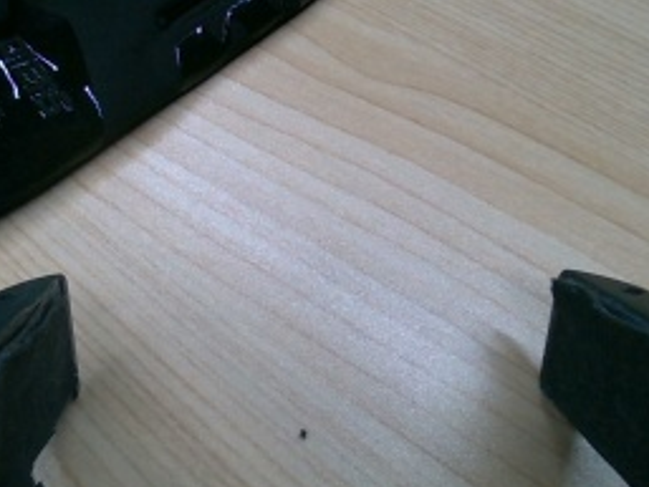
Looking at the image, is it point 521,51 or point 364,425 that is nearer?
point 364,425

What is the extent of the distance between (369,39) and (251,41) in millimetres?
32

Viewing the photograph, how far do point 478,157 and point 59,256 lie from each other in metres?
0.10

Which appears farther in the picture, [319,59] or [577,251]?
[319,59]

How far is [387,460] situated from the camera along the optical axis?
3.80 inches

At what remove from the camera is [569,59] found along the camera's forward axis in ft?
0.50

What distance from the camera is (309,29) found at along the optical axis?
0.15 meters

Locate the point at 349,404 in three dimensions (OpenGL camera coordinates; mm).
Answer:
(4, -30, -101)

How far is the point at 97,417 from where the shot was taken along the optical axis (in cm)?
9.3

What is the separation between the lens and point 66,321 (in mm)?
81

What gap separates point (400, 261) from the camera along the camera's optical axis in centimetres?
11.7

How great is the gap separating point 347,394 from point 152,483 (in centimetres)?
3.8

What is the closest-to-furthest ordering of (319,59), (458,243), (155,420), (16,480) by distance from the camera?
(16,480) → (155,420) → (458,243) → (319,59)

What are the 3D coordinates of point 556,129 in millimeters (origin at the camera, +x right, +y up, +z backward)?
(55, 27, -139)

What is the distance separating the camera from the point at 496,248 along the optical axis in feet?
0.40

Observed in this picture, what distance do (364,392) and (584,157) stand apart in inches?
3.10

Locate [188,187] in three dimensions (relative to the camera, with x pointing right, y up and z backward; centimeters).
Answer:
(-3.0, 1.2, -12.0)

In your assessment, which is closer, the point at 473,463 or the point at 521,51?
the point at 473,463

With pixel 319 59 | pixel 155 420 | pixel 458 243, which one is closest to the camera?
pixel 155 420

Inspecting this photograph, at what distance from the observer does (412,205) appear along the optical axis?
124 mm

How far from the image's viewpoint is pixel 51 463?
3.49 inches

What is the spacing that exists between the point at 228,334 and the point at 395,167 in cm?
5.5

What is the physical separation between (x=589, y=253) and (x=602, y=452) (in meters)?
0.05
